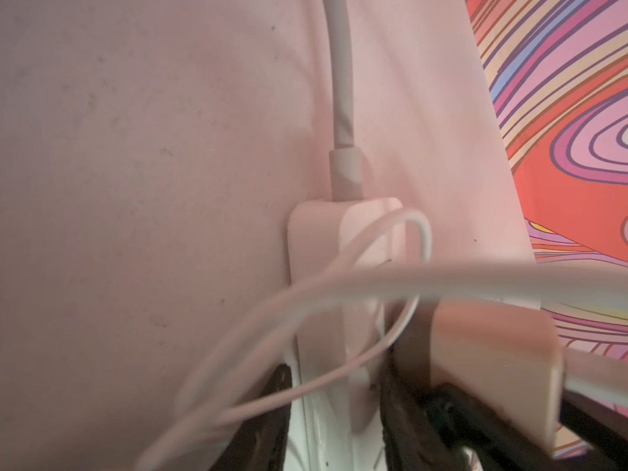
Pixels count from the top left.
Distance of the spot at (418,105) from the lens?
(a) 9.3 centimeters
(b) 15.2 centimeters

b

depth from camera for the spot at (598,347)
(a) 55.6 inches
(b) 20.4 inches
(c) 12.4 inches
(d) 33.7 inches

b

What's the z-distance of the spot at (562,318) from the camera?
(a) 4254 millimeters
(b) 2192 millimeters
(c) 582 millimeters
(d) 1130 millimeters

c

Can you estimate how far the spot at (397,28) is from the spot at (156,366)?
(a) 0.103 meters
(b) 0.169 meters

b

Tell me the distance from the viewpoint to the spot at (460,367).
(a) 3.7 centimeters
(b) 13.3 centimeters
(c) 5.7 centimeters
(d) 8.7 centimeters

d

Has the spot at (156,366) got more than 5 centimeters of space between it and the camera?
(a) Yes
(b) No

a

